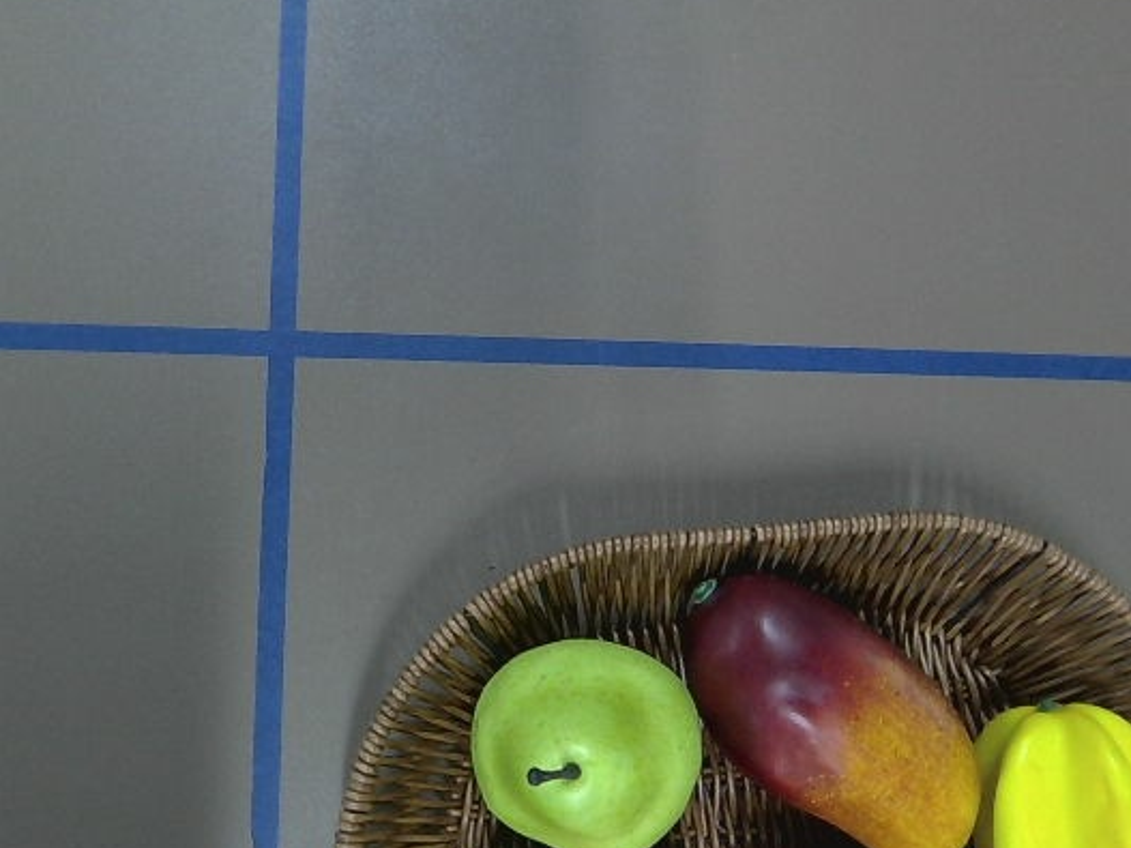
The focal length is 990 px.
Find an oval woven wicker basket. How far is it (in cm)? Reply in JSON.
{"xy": [417, 748], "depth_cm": 34.3}
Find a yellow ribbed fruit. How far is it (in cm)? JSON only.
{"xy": [1069, 840], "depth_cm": 31.4}
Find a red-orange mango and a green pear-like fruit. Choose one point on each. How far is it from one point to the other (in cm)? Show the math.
Red-orange mango: pixel (833, 711), depth ≈ 31.3 cm
Green pear-like fruit: pixel (586, 752), depth ≈ 30.1 cm
Gap across the image ≈ 8.0 cm
Depth gap = 31.3 − 30.1 = 1.2 cm
Straight-line distance = √(gap across the image² + depth gap²) = √(8.0² + 1.2²) = 8.1 cm
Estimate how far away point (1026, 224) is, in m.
0.402
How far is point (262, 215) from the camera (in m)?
0.378
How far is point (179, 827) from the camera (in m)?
0.359
